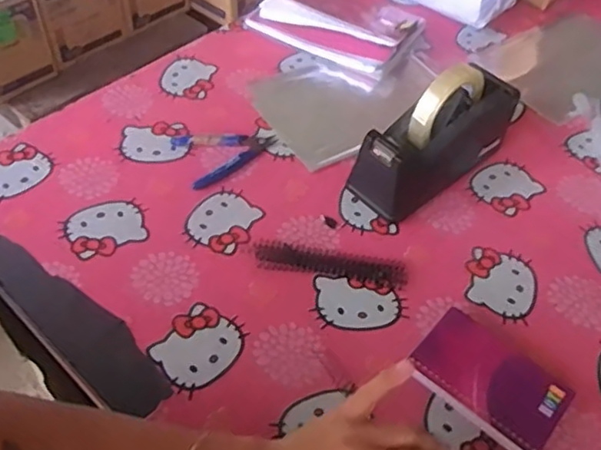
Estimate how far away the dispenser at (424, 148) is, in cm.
68.4
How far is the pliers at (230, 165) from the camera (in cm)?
72.9
